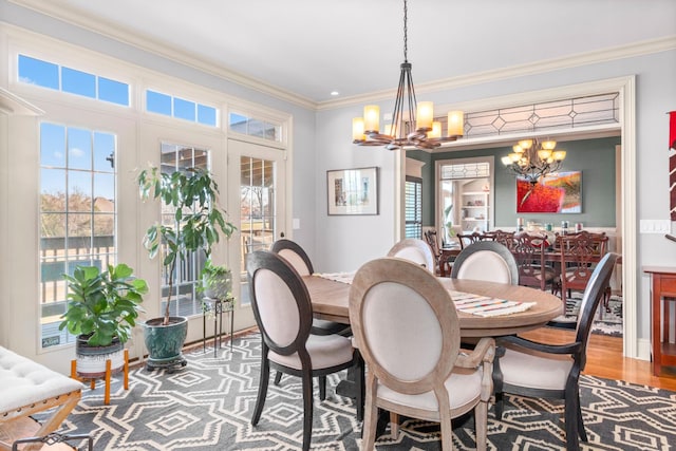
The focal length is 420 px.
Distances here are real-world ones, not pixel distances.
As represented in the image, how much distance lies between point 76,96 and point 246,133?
168 cm

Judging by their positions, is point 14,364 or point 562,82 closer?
point 14,364

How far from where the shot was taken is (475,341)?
2562 millimetres

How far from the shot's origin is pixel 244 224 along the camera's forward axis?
4.42 meters

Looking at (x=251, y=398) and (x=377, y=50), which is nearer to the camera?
(x=251, y=398)

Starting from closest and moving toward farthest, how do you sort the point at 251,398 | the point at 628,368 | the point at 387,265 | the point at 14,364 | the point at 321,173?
the point at 387,265
the point at 14,364
the point at 251,398
the point at 628,368
the point at 321,173

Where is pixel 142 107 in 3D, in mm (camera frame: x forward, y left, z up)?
(3459, 1617, 976)

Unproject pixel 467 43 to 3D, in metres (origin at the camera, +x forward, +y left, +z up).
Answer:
(3.51, -1.08, 1.52)

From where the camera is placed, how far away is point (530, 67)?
13.1 feet

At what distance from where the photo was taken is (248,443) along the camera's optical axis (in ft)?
7.16

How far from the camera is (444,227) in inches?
345

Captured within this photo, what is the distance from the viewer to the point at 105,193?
3232 millimetres

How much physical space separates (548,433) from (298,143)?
3.89 meters

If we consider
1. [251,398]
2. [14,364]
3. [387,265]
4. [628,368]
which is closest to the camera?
[387,265]

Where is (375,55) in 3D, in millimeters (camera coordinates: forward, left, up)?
(3764, -337, 1527)

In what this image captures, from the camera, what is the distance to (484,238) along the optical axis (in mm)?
5902

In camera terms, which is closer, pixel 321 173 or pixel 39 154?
pixel 39 154

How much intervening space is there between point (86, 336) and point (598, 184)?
7.41 meters

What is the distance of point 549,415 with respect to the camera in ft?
8.20

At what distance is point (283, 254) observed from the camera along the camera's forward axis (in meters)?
3.23

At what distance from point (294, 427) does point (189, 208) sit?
7.25 feet

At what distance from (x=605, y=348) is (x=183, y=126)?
4.34 metres

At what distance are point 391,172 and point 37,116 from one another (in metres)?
3.33
